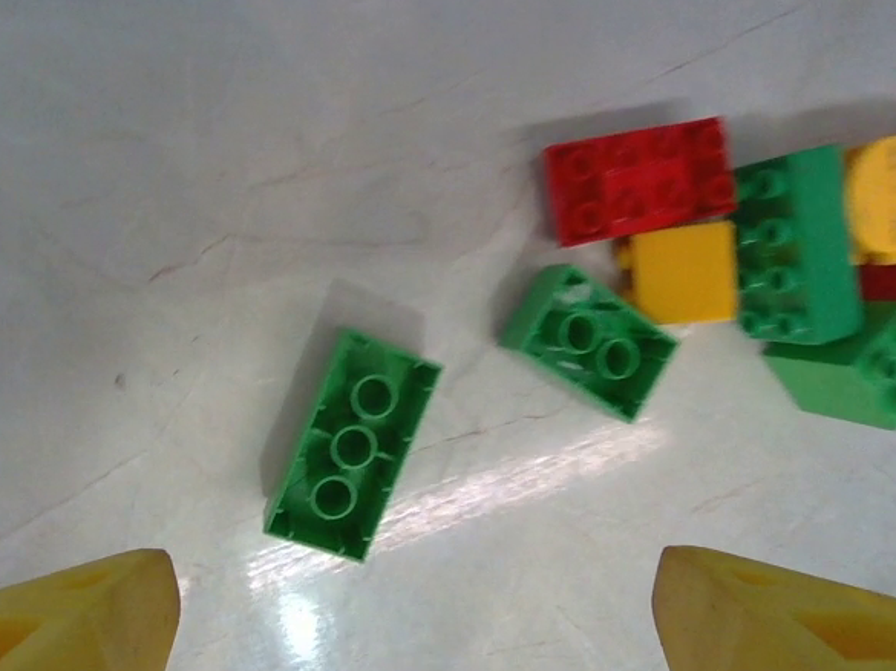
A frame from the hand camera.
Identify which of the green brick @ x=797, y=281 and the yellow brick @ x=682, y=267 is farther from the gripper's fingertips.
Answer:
the green brick
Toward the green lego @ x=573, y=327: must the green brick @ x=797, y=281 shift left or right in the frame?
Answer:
left
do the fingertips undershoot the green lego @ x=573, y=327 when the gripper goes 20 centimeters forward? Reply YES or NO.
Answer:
NO
